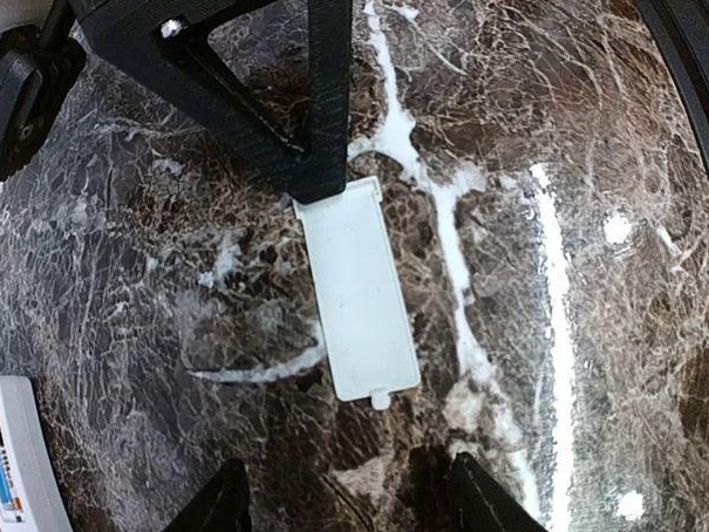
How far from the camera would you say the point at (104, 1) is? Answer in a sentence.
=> The z-distance from the camera to the point at (104, 1) is 0.063m.
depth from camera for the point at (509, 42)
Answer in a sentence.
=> Judging by eye, the point at (509, 42) is 0.123m from the camera.
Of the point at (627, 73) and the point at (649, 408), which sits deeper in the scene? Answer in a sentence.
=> Of the pair the point at (627, 73) and the point at (649, 408), the one farther out is the point at (627, 73).
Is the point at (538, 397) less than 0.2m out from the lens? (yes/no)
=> Yes.
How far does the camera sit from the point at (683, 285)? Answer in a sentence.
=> From where the picture was taken, the point at (683, 285) is about 0.097m away.
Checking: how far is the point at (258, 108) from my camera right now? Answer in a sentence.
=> The point at (258, 108) has a depth from the camera of 0.108m.
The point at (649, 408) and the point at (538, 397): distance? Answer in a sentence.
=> In the real scene, the point at (649, 408) and the point at (538, 397) are separated by 0.038m, point to point.
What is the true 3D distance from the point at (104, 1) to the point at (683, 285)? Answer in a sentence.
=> The distance from the point at (104, 1) to the point at (683, 285) is 0.174m.
